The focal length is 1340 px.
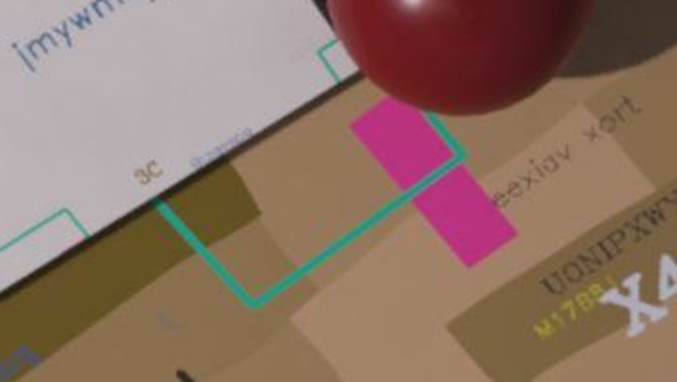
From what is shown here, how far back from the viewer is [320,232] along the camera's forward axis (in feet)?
1.29

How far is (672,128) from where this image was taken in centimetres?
37.7

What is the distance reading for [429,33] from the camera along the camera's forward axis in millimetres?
304

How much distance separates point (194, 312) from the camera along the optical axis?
40.6cm

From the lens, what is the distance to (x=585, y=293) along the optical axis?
1.305 feet
